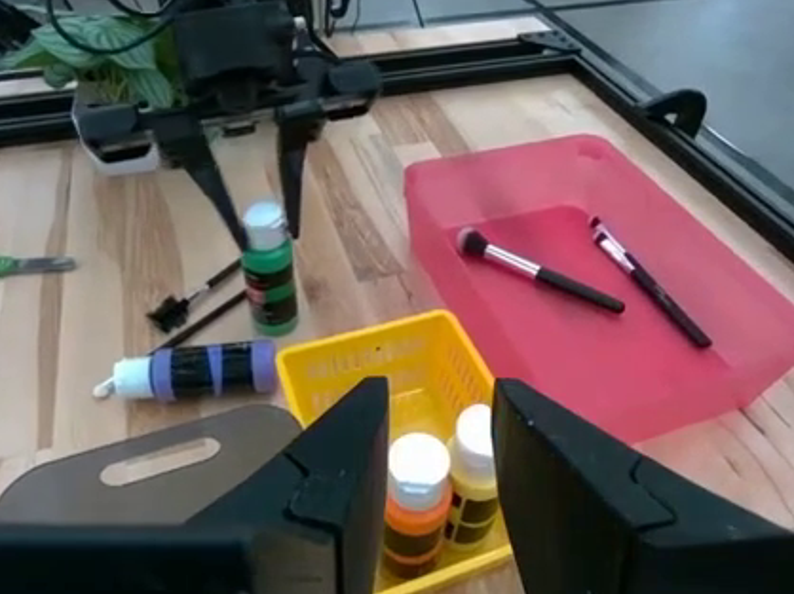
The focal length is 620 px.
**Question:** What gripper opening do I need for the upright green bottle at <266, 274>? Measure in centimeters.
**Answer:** Somewhere near 3.2 cm.

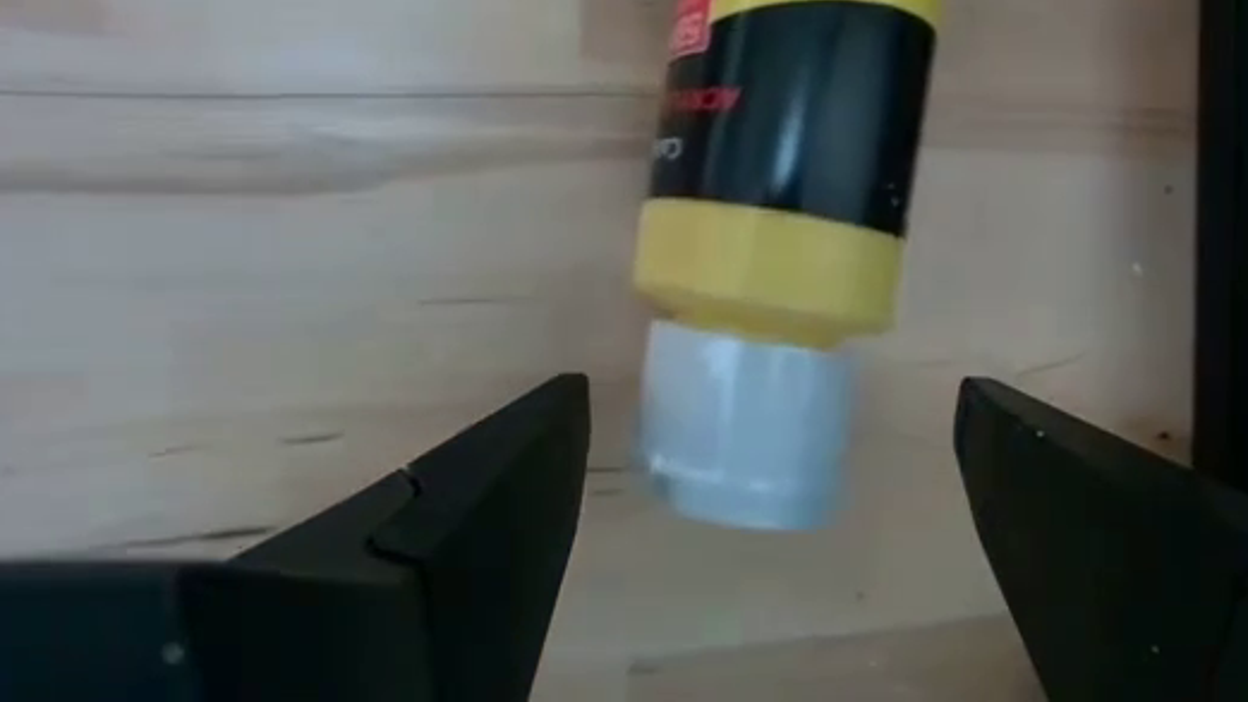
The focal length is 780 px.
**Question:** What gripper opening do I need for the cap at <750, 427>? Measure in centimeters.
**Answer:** Somewhere near 2.5 cm.

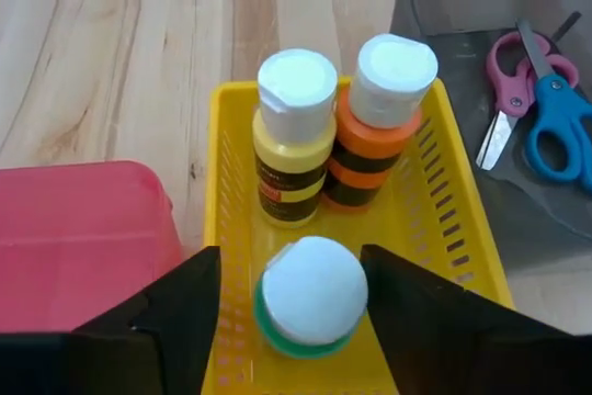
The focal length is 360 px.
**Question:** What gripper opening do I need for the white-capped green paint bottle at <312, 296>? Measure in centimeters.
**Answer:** Somewhere near 2.6 cm.

